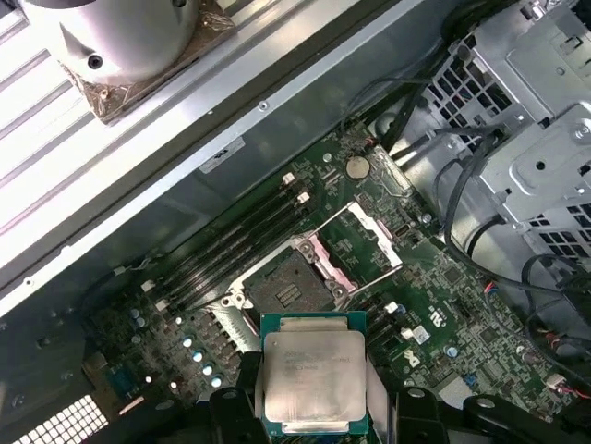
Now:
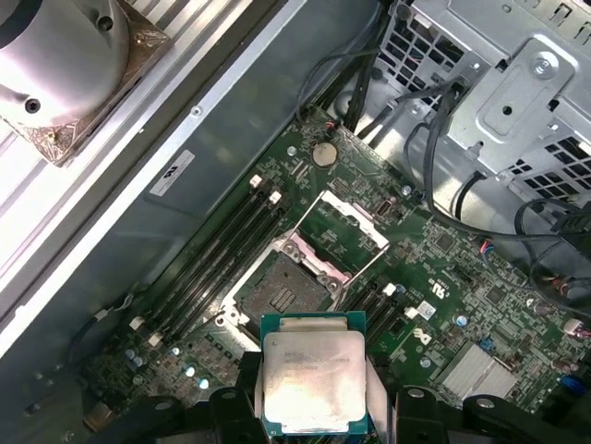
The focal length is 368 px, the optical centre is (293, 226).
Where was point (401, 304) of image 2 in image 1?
[399, 324]
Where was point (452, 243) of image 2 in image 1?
[459, 278]
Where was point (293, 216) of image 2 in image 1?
[315, 219]
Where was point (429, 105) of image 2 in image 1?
[465, 144]
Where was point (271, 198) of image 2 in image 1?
[299, 197]
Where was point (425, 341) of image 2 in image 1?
[413, 364]
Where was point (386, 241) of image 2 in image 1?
[399, 262]
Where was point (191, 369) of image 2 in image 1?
[188, 340]
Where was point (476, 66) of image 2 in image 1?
[521, 118]
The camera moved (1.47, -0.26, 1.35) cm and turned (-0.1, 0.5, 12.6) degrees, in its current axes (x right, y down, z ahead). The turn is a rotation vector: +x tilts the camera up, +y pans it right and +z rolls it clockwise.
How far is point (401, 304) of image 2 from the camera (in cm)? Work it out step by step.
In image 1: (399, 324)
Lens distortion: small
With the camera's turn undone = (399, 324) rotated by (0.1, -0.5, -12.6) degrees = (414, 298)
Parallax in x = 414 - 401 = 13 px
Pixels from centre = 414 - 293 = 121 px
Depth = (focal length × move right - pixels from centre × move ahead) / parallax = (368 × 1.47 - 121 × 1.35) / 13 = (540.96 - 163.35) / 13 = 377.61 / 13 = 29.0 cm
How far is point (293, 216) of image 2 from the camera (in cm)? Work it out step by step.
In image 1: (315, 219)
Lens distortion: small
With the camera's turn undone = (315, 219) rotated by (0.1, -0.5, -12.6) degrees = (310, 214)
Parallax in x = 310 - 293 = 17 px
Pixels from centre = 310 - 293 = 17 px
Depth = (focal length × move right - pixels from centre × move ahead) / parallax = (368 × 1.47 - 17 × 1.35) / 17 = (540.96 - 22.95) / 17 = 518.01 / 17 = 30.5 cm
